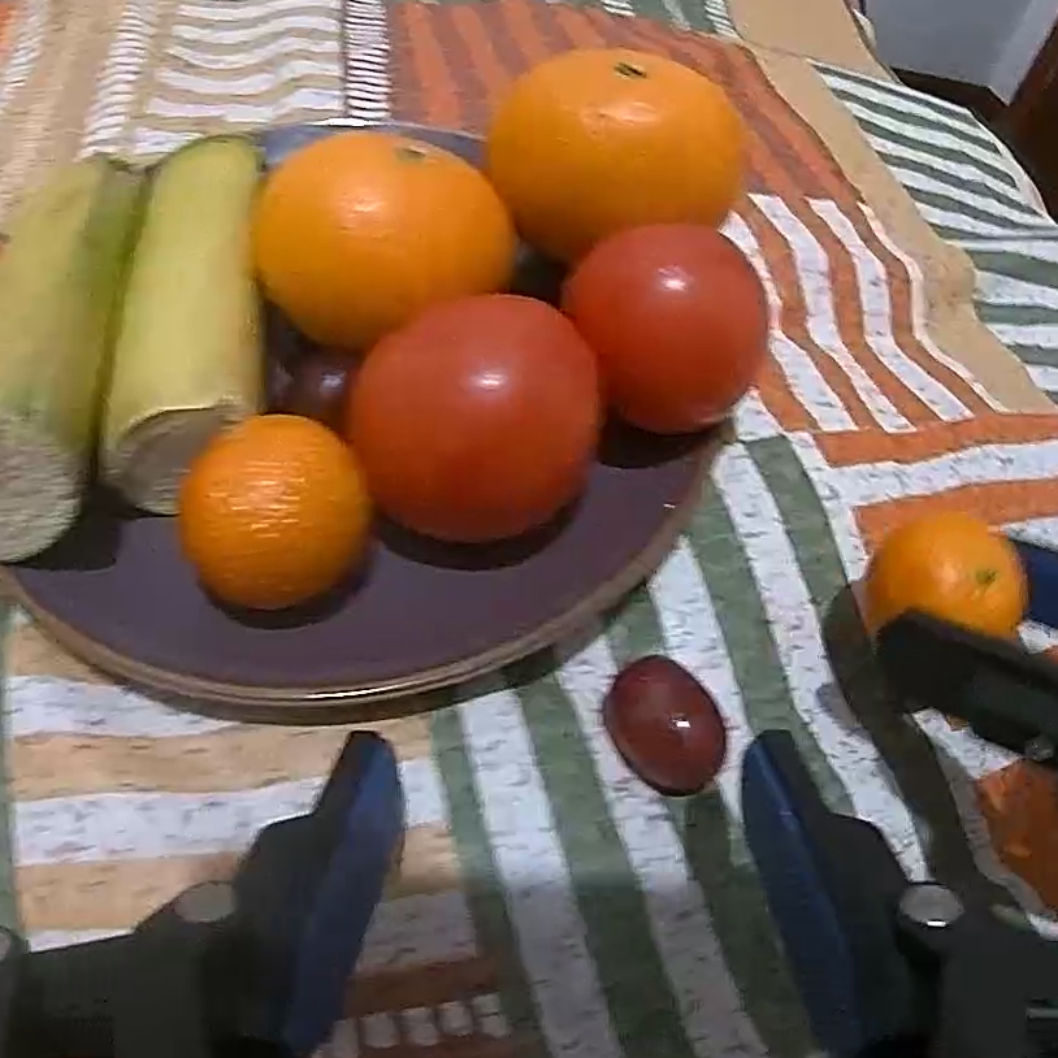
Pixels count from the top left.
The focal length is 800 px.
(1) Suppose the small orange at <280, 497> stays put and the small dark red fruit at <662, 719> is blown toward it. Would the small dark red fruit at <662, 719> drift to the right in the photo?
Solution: no
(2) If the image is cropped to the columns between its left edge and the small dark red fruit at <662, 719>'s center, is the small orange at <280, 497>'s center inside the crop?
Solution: yes
